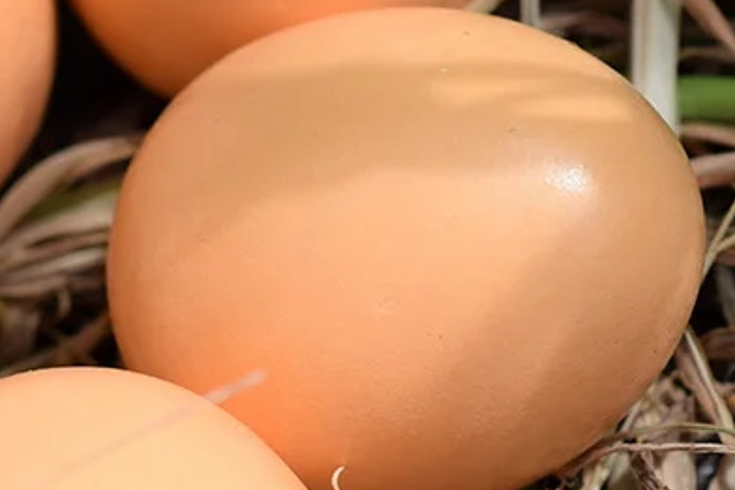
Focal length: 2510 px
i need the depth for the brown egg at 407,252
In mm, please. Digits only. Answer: 221
